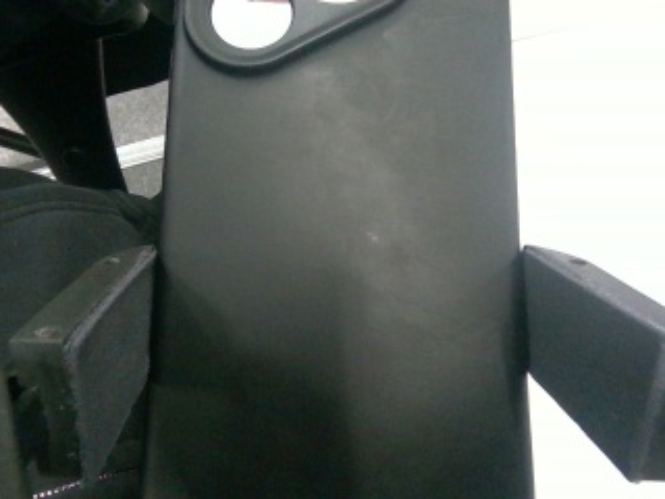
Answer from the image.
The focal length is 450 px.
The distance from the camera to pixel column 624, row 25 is 0.31 meters.
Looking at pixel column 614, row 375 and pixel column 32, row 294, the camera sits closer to pixel column 614, row 375.
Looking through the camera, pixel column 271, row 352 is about 0.08 meters away.
